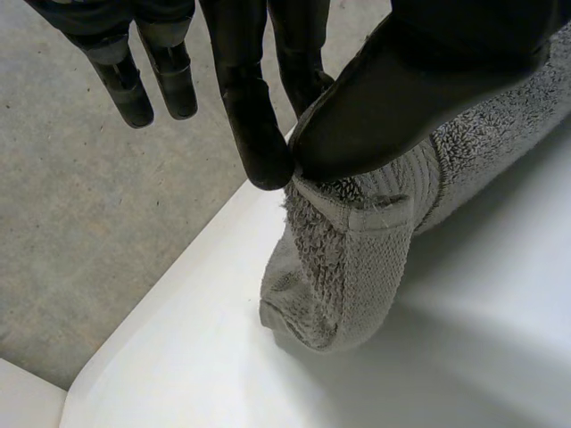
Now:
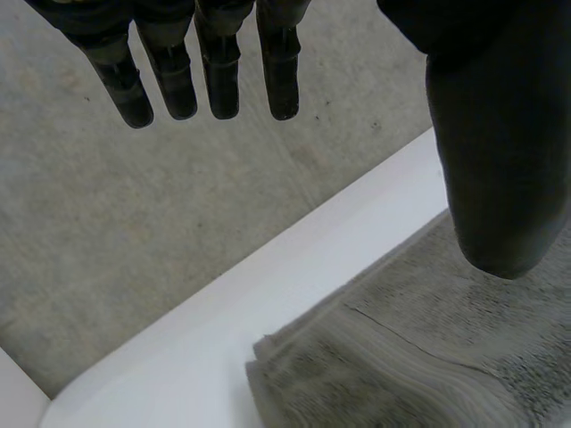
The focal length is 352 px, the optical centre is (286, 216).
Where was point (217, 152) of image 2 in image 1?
[154, 130]
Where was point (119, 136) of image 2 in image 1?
[54, 137]
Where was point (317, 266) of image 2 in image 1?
[268, 211]
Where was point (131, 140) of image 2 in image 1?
[66, 137]
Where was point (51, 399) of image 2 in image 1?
[66, 390]
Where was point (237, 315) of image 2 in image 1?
[210, 270]
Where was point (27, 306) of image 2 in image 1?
[15, 317]
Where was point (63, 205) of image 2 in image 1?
[19, 216]
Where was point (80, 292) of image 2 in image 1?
[63, 292]
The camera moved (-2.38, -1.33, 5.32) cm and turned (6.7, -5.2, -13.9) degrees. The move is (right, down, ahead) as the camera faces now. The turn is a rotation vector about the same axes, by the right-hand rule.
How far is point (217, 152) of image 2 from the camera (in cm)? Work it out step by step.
In image 1: (154, 130)
Lens distortion: small
Without the rotation = (154, 130) rotated by (-6.7, 5.2, 13.9) degrees = (210, 150)
Disparity in x = 210 - 217 = -7 px, too small to triangulate
Depth by eye ~ 64.4 cm
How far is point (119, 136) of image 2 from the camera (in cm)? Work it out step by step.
In image 1: (54, 137)
Lens distortion: small
Without the rotation = (54, 137) rotated by (-6.7, 5.2, 13.9) degrees = (121, 136)
Disparity in x = 121 - 119 = 2 px, too small to triangulate
Depth by eye ~ 58.9 cm
